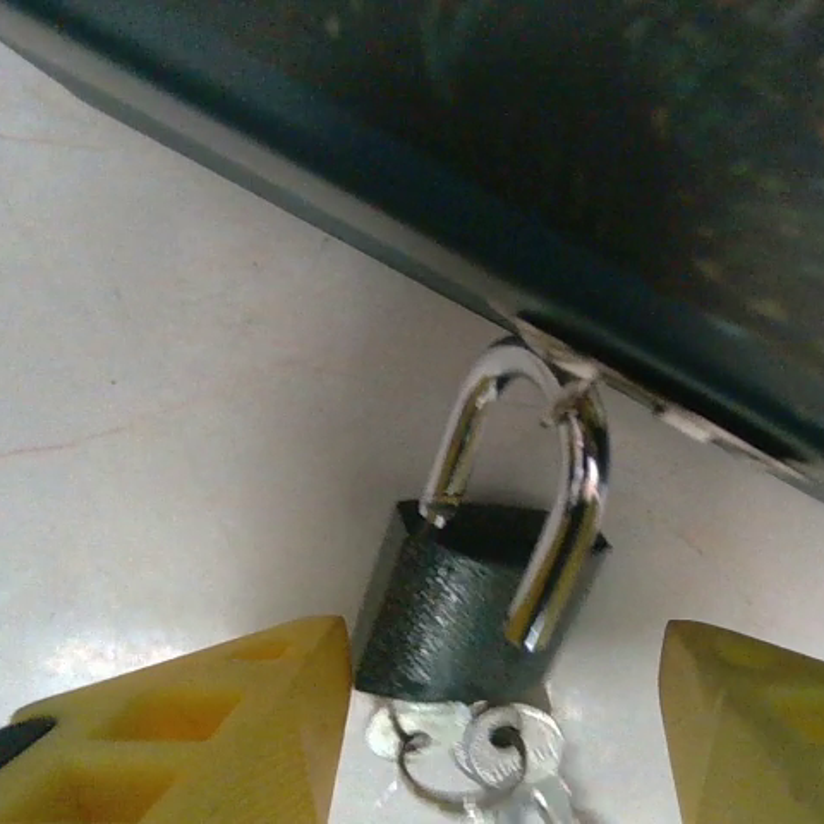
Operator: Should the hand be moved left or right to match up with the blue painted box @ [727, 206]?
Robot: Right.
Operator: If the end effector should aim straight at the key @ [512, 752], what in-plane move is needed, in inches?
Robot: Right: 0.0in, then down: 0.9in.
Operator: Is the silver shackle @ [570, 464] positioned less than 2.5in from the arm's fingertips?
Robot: Yes.
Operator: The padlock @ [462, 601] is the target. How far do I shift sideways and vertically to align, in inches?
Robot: Left: 0.2in, then up: 0.4in.
